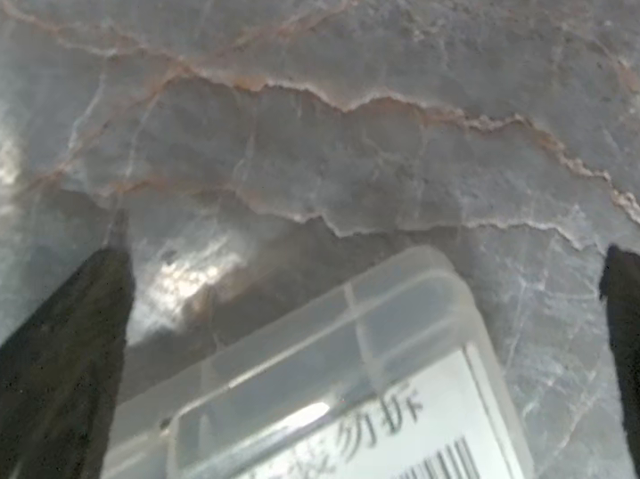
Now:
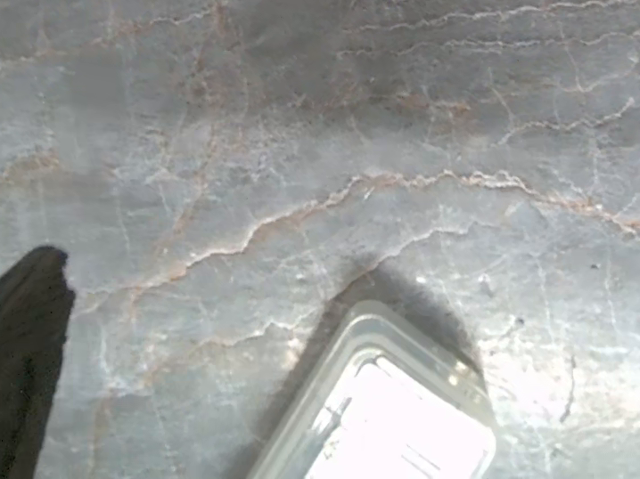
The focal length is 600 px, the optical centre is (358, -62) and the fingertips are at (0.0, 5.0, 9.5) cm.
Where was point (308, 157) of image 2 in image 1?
[488, 57]
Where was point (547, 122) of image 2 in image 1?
out of view
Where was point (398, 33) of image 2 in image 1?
out of view
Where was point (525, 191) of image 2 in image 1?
out of view
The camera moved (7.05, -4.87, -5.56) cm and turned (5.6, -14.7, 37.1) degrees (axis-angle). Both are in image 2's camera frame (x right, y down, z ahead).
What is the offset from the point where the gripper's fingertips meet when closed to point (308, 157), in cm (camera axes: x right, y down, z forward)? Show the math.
In image 1: (488, 57)
Lens distortion: small
With the camera's turn undone = (488, 57) rotated by (-5.6, 14.7, -37.1) degrees = (729, -38)
Disparity in x = 729 - 308 = 421 px
Pixels from centre = 729 - 358 = 371 px
Depth = (focal length · move right - pixels from centre · move ahead) / disparity = (600 · 7.05 - 371 · (-5.56)) / 421 = (4230 - (-2062.76)) / 421 = 6292.76 / 421 = 14.9 cm
Right of the camera ≈ -1.2 cm
Down from the camera ≈ 5.1 cm
Offset = (right, down, depth) - fingertips = (-1.2, 5.1, 14.9) - (0.0, 5.0, 9.5) = (-1.2, 0.1, 5.4) cm
Is that point where the fingertips would close? no
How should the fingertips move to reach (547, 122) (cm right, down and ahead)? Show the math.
In image 1: out of view, so can't triangulate
Estimated depth ≈ 15.1 cm
Right of the camera ≈ 4.8 cm
Down from the camera ≈ 4.3 cm
Offset = (right, down, depth) - fingertips = (4.8, 4.3, 15.1) - (0.0, 5.0, 9.5) = (4.8, -0.7, 5.6) cm
Is that point where the fingertips would close? no
